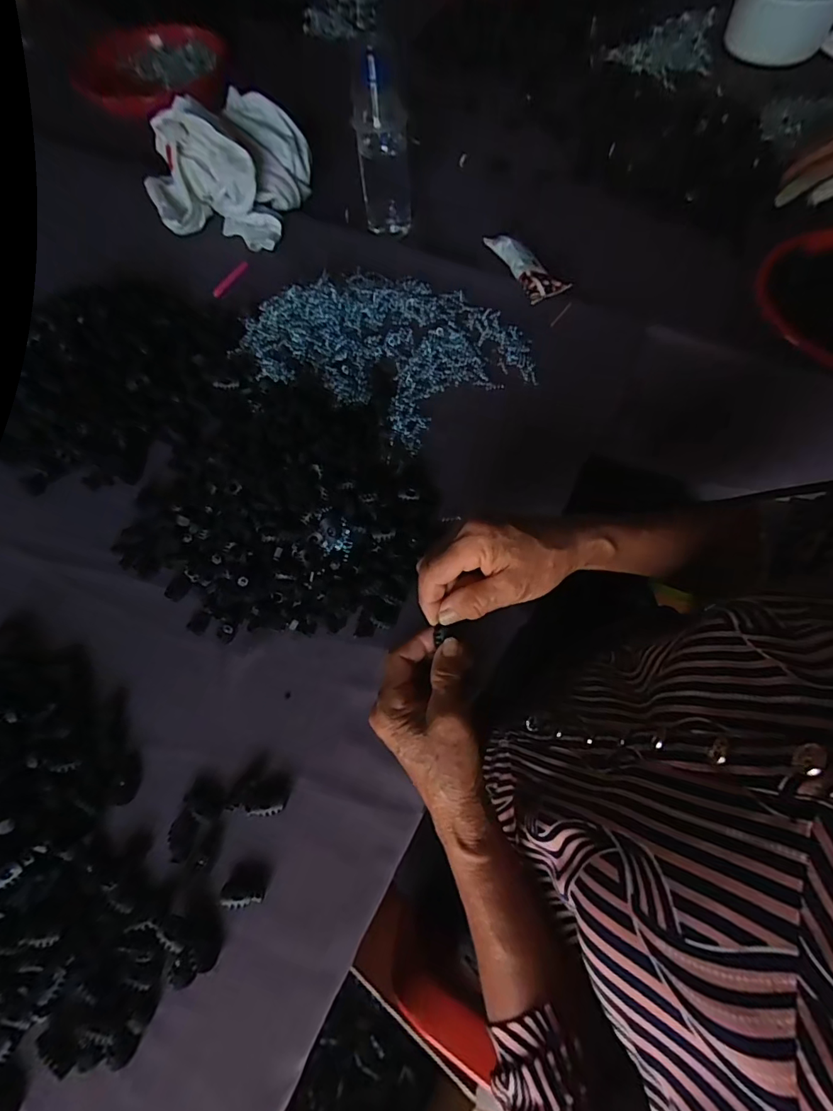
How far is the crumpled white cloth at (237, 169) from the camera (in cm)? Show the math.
Edge pixels: (144, 181), (311, 181)
True size ~ 20.9 cm
Size in the image = 311 - 144 = 167 px
Focal length ~ 490 px
Distance from the camera = focal length * true size / size in the image = 490 * 20.9 / 167 = 61.3 cm
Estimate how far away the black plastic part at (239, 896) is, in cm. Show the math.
Edge pixels: (220, 895), (262, 901)
True size ~ 2.9 cm
Size in the image = sqrt((262 - 220)**2 + (901 - 895)**2) = 42 px
Distance from the camera = focal length * true size / size in the image = 490 * 2.9 / 42 = 33.8 cm
